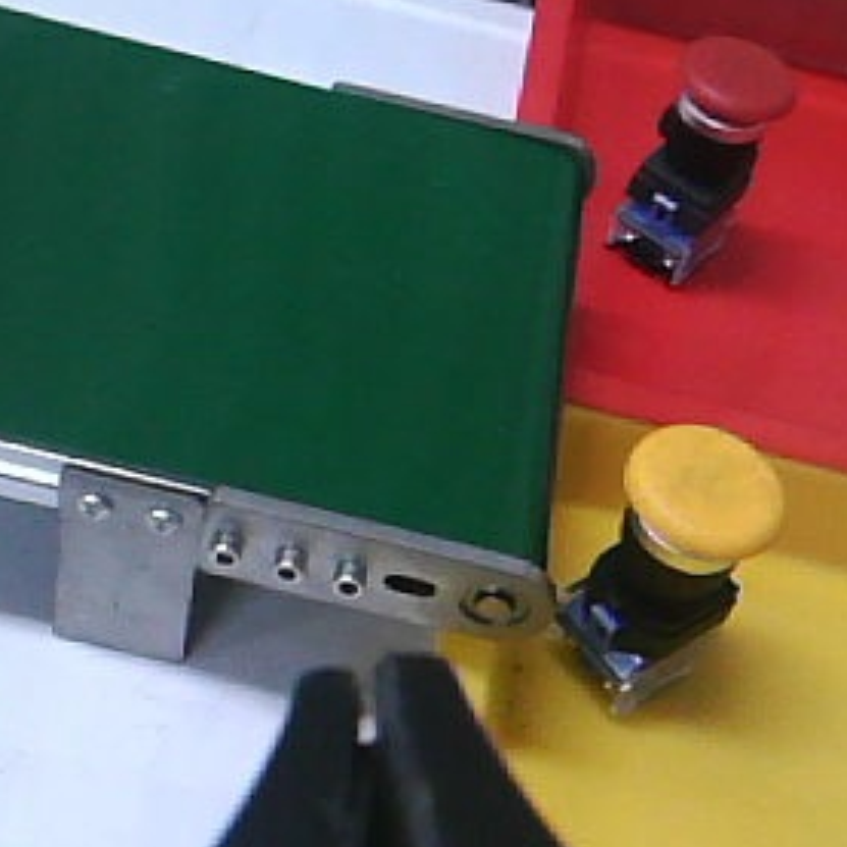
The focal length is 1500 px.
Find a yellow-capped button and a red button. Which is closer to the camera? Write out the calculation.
Yellow-capped button: at (704, 496), depth ≈ 34.7 cm
Red button: at (738, 84), depth ≈ 45.7 cm
Depths: 34.7 < 45.7
Closer to the camera: yellow-capped button
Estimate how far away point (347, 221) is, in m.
0.40
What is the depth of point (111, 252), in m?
0.38
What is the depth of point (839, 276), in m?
0.52
